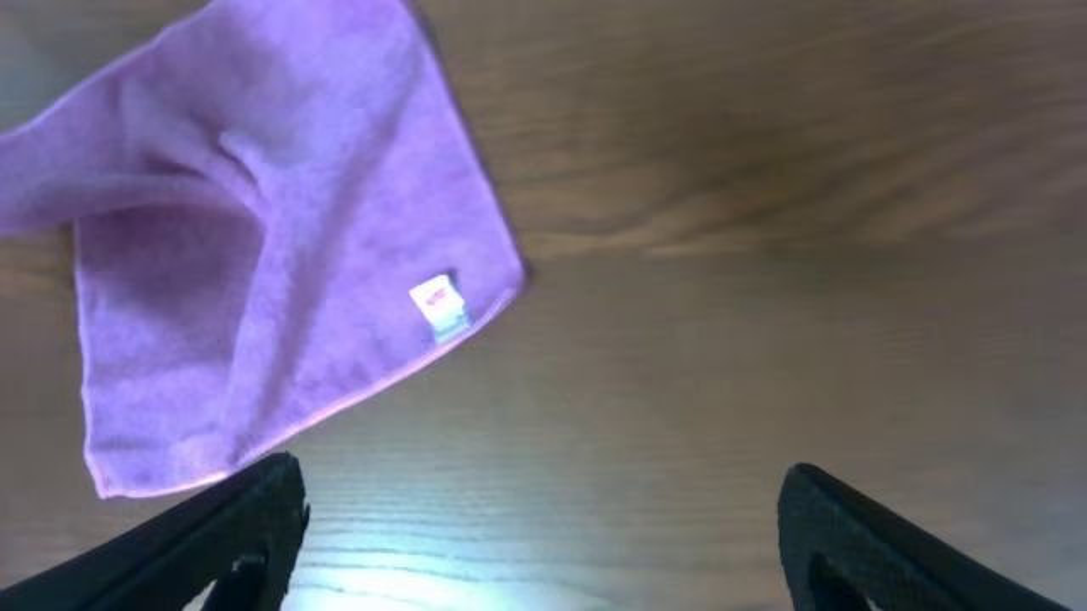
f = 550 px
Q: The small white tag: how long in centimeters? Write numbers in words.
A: three centimetres
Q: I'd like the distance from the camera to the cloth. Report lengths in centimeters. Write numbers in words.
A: thirty-two centimetres
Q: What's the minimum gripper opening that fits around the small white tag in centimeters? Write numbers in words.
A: two centimetres
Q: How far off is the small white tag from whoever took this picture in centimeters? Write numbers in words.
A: thirty-one centimetres
